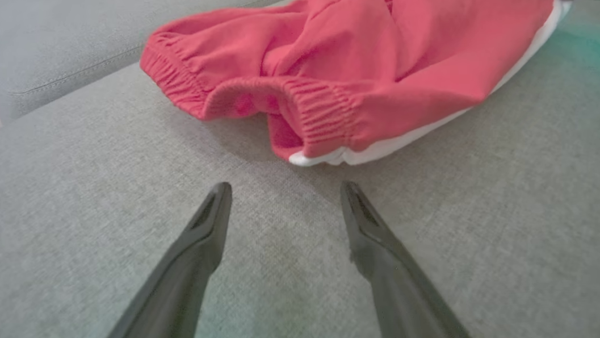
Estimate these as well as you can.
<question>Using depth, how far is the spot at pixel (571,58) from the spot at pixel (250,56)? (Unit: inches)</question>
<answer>10.5 inches.</answer>
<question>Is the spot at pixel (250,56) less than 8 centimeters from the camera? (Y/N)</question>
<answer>N.</answer>
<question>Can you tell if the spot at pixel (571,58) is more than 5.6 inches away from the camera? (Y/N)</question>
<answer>Y.</answer>
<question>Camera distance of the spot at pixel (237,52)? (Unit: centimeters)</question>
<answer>14.3 centimeters.</answer>
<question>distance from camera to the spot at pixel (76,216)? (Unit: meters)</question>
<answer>0.128 meters.</answer>
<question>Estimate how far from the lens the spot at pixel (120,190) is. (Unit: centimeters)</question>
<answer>13.8 centimeters.</answer>
